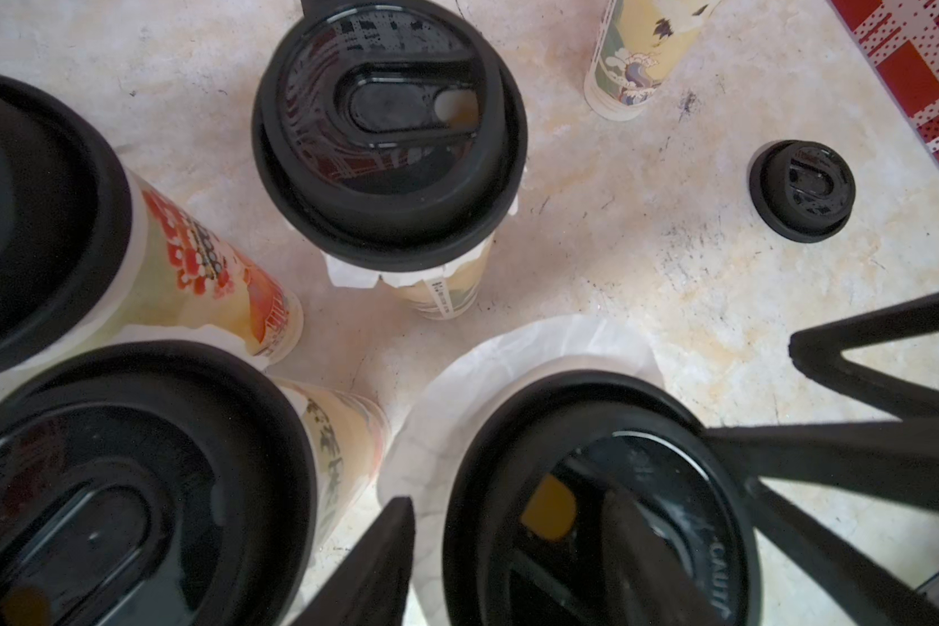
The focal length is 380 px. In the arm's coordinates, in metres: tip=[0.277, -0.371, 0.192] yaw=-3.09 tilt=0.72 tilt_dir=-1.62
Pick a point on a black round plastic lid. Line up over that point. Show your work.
Black round plastic lid: pixel (475, 553)
Where the gripper would land: (505, 516)
Gap right in the image: about -0.007 m
Gap up in the image: about -0.006 m
Image right, in the arm's axes = (cos(yaw), sin(yaw)) = (cos(-3.09), sin(-3.09)) = (-0.999, -0.052)
Image up, in the arm's axes = (-sin(yaw), cos(yaw)) = (0.052, -0.999)
Move = gap right * image right + gap up * image up = -0.007 * (-0.999, -0.052) + (-0.006) * (0.052, -0.999) = (0.007, 0.006) m
Goal = tip + move = (0.277, -0.371) + (0.007, 0.006) = (0.284, -0.365) m
Length of the move = sqrt(0.007^2 + 0.006^2) = 0.009 m
Lined up to begin with (within 0.02 m)? 0.009 < 0.02, so yes
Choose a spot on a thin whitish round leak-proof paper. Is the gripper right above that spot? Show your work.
Thin whitish round leak-proof paper: pixel (542, 343)
Where the gripper would land: (505, 516)
Gap right in the image: about 0.011 m
Gap up in the image: about 0.041 m
Image right, in the arm's axes = (cos(yaw), sin(yaw)) = (cos(-3.09), sin(-3.09)) = (-0.999, -0.052)
Image up, in the arm's axes = (-sin(yaw), cos(yaw)) = (0.052, -0.999)
Move = gap right * image right + gap up * image up = 0.011 * (-0.999, -0.052) + 0.041 * (0.052, -0.999) = (-0.009, -0.042) m
Goal = tip + move = (0.277, -0.371) + (-0.009, -0.042) = (0.268, -0.413) m
Length of the move = sqrt((-0.009)^2 + (-0.042)^2) = 0.043 m
Lined up (within 0.02 m)? 0.043 >= 0.02, so no
